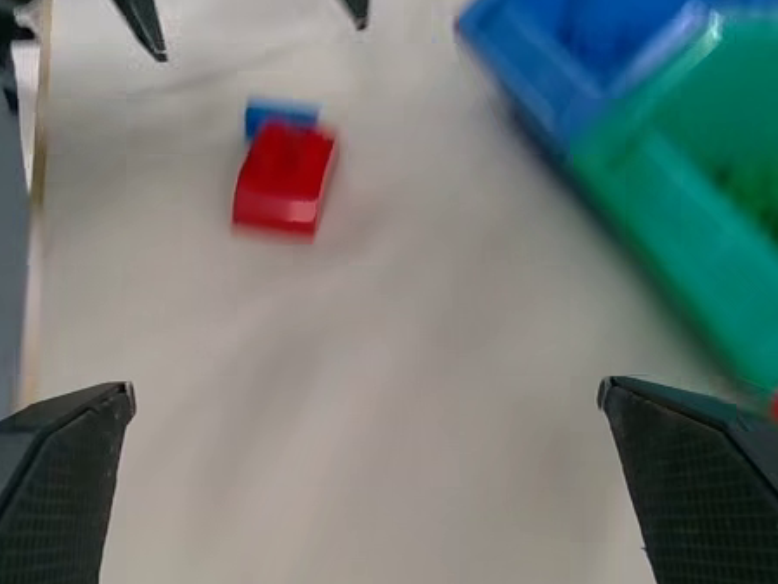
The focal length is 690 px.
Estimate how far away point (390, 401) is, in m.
0.21
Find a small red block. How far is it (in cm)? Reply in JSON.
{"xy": [285, 174], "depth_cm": 25.6}
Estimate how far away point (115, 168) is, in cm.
28.0
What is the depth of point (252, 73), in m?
0.34
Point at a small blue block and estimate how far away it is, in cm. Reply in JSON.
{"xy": [262, 110], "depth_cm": 28.8}
